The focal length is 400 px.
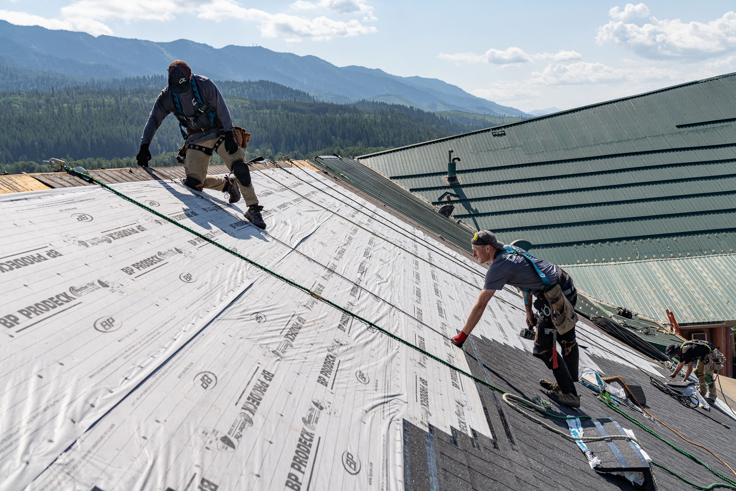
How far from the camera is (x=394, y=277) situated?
6621 mm

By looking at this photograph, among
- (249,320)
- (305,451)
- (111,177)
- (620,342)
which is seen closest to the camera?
(305,451)

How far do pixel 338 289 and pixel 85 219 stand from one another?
289cm

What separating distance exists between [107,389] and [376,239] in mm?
6235

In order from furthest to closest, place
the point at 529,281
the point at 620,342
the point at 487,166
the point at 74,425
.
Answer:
the point at 487,166, the point at 620,342, the point at 529,281, the point at 74,425

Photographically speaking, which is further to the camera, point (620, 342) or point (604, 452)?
point (620, 342)

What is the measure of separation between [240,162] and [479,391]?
4731mm

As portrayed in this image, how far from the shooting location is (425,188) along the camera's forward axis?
22.5 metres

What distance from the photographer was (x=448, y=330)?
558cm

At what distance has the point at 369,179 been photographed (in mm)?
17578

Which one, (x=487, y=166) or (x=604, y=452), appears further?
(x=487, y=166)

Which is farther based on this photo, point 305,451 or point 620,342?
point 620,342

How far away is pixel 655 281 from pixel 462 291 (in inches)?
598

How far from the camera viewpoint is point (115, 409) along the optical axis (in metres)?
2.28

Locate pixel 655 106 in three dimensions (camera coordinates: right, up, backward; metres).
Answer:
(17.93, 8.65, -24.66)

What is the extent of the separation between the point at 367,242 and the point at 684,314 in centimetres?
1625

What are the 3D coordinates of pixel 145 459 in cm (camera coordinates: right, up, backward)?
(-117, -113, -208)

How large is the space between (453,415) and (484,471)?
1.89ft

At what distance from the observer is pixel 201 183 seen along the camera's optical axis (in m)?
6.48

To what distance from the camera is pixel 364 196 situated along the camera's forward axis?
1314 cm

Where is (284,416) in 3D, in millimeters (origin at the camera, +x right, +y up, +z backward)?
(-587, -1200, -2781)

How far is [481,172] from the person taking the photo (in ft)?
76.3

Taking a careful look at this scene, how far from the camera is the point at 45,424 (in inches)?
80.4
